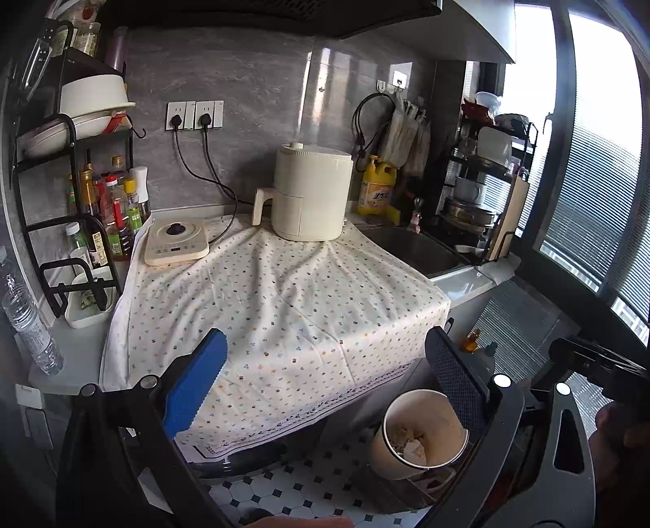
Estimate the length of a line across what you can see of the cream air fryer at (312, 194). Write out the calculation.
Real span: about 21.1 cm
Edges: (272, 187), (346, 200)
Span in the image = sqrt((346 - 272)^2 + (200 - 187)^2) = 75 px
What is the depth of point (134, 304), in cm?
38.3
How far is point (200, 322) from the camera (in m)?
0.393
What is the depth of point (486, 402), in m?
0.061
